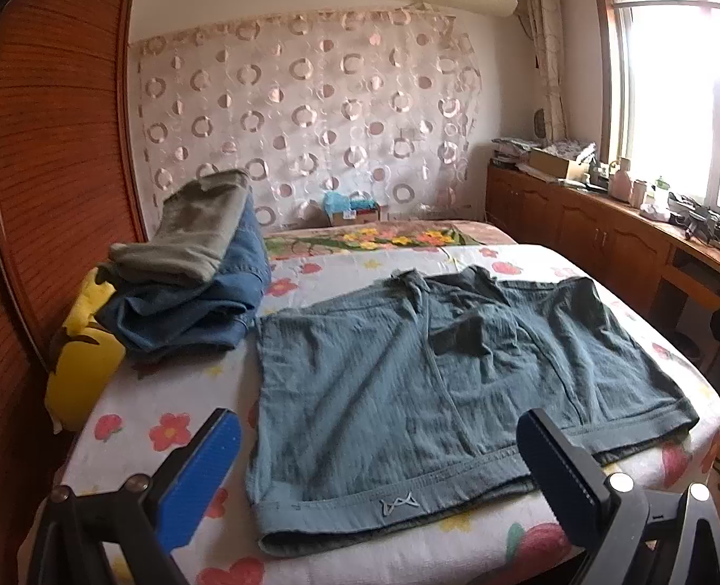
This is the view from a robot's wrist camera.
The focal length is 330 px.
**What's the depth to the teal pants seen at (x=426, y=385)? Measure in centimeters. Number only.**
27.0

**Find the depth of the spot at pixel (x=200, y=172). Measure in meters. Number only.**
1.866

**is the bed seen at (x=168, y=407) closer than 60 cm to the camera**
Yes

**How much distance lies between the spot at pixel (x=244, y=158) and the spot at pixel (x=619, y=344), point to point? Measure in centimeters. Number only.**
211.8

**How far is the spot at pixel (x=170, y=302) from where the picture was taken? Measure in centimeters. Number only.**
27.8

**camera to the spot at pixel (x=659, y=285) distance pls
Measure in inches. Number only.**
37.5

